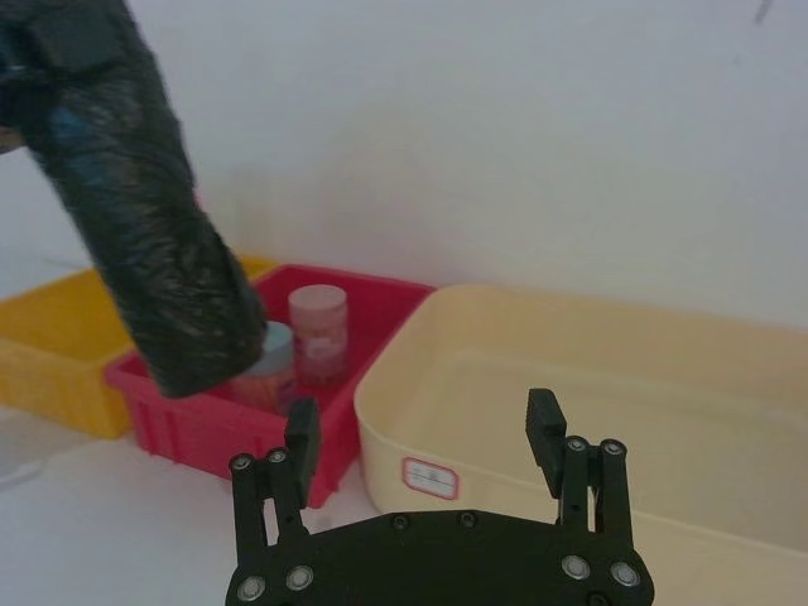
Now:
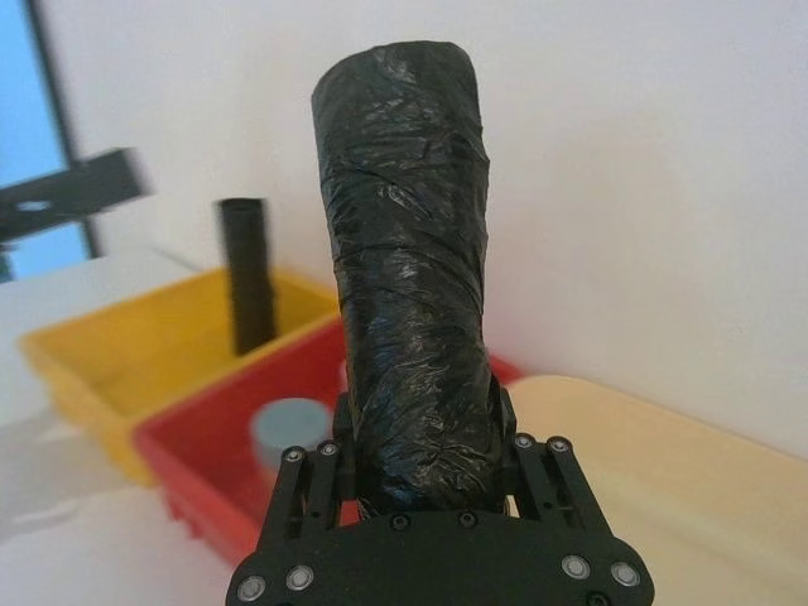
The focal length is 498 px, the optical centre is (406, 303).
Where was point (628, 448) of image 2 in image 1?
[527, 330]
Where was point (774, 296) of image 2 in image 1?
[606, 187]
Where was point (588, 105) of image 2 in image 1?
[458, 61]
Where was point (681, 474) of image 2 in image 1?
[568, 339]
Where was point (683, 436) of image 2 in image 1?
[565, 307]
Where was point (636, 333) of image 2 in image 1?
[519, 238]
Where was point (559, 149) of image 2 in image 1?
[440, 99]
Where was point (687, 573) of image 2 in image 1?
[584, 405]
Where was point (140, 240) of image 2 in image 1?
[19, 255]
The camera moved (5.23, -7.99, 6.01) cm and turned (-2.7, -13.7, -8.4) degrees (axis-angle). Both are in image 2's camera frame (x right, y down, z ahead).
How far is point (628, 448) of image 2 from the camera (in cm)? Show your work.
Same point in image 1: (527, 330)
Lens distortion: small
Corrected for the turn = (527, 330) rotated by (2.7, 13.7, 8.4) degrees = (659, 336)
Shift in y = 336 - 448 = -112 px
Pixels from centre = 336 - 303 = 33 px
Depth = (focal length * move down - pixels from centre * move ahead) / shift = (498 * (-7.99) - 33 * 6.01) / (-112) = (-3979.02 - 198.33) / (-112) = -4177.35 / (-112) = 37.3 cm
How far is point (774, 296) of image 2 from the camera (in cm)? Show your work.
Same point in image 1: (606, 187)
Lens distortion: small
Corrected for the turn = (606, 187) rotated by (2.7, 13.7, 8.4) degrees = (786, 188)
Shift in y = 188 - 296 = -108 px
Pixels from centre = 188 - 303 = -115 px
Depth = (focal length * move down - pixels from centre * move ahead) / shift = (498 * (-7.99) - (-115) * 6.01) / (-108) = (-3979.02 - (-691.15)) / (-108) = -3287.87 / (-108) = 30.4 cm
